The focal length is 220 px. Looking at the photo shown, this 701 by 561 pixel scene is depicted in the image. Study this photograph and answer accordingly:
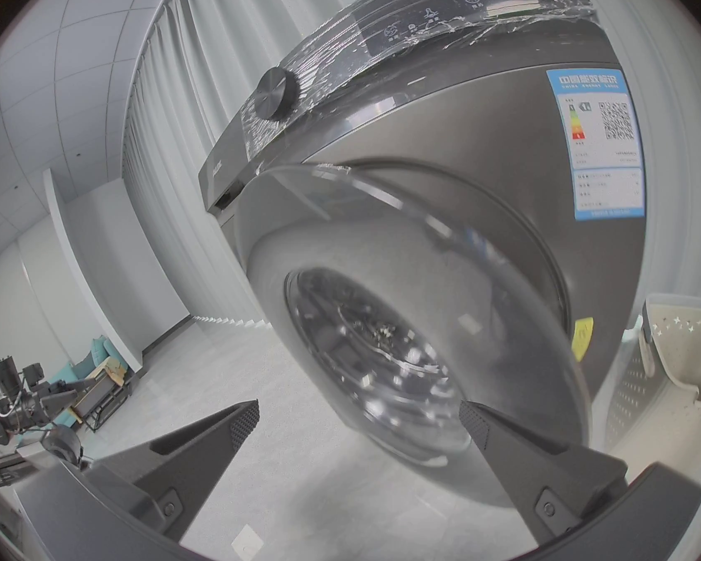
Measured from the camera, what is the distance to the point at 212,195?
34.1cm

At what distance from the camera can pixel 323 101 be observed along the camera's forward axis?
166 millimetres

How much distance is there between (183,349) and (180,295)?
1.410m

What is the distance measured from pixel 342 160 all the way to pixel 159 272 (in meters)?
4.301

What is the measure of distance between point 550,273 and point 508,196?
77 mm

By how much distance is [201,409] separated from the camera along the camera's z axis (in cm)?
99.1

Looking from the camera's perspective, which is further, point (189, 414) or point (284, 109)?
point (189, 414)

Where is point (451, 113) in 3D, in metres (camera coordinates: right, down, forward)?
(0.074, -0.126, 0.129)

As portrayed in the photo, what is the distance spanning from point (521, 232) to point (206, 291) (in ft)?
8.793

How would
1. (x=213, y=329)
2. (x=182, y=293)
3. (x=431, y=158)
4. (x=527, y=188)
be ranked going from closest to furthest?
1. (x=527, y=188)
2. (x=431, y=158)
3. (x=213, y=329)
4. (x=182, y=293)

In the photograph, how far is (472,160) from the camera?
5.54 inches

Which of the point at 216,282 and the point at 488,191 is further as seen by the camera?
the point at 216,282

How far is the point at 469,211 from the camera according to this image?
165mm

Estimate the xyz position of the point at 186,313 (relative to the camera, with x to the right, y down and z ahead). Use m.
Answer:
(-2.983, 0.560, 3.322)

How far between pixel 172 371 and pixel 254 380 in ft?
4.488

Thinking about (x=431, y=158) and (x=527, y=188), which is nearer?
(x=527, y=188)

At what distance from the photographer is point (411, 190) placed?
183 millimetres

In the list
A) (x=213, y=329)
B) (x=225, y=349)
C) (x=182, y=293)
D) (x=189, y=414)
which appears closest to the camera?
(x=189, y=414)

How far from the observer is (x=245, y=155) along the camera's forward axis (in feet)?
0.815

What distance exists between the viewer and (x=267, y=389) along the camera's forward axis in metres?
0.990

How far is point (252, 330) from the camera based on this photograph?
179.0 centimetres

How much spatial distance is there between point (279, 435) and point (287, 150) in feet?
3.013

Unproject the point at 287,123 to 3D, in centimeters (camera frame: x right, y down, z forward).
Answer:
(-6.6, -16.5, 19.5)
